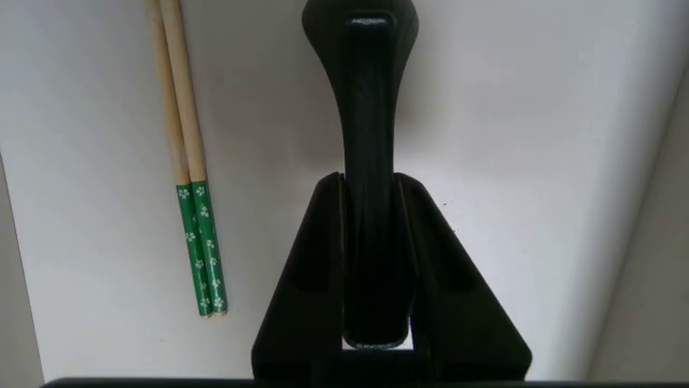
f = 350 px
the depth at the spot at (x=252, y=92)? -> around 17.7 centimeters
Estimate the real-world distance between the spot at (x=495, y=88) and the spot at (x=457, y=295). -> around 14.0 centimeters
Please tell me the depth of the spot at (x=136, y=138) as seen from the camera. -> around 17.9 centimeters
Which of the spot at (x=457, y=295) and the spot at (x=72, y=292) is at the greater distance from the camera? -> the spot at (x=72, y=292)
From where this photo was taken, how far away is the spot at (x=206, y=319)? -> around 21.4 centimeters
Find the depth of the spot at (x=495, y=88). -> around 18.3 centimeters
